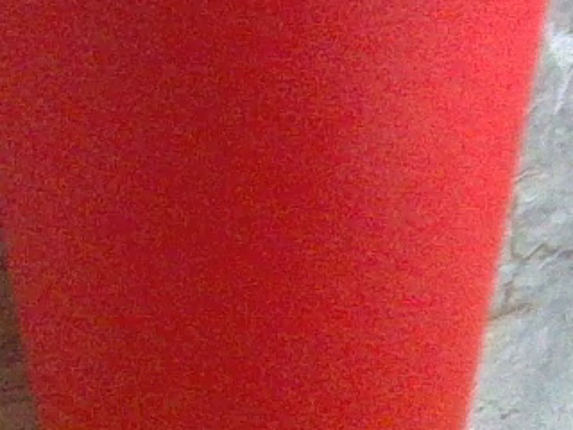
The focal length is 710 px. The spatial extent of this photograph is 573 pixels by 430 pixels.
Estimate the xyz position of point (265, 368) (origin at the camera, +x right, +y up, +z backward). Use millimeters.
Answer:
(-2, -11, -49)

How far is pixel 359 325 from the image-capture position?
0.163ft

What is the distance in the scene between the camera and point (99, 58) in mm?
41

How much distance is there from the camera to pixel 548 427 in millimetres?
245

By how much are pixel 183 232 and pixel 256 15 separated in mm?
14

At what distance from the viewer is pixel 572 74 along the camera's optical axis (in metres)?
0.154

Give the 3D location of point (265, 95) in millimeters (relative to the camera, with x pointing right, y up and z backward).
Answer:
(-1, 7, -42)

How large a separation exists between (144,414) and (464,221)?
0.027 meters

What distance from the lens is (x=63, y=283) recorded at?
0.049 metres

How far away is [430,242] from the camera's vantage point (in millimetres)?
49

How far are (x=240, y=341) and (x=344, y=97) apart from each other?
0.018 metres

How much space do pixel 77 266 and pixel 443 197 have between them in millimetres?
25

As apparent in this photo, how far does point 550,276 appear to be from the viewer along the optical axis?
19.0 centimetres

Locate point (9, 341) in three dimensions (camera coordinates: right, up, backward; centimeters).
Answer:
(-3.1, -1.4, -7.7)

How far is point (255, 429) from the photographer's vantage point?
0.169 ft

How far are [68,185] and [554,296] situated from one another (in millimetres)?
178

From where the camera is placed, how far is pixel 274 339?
49 mm
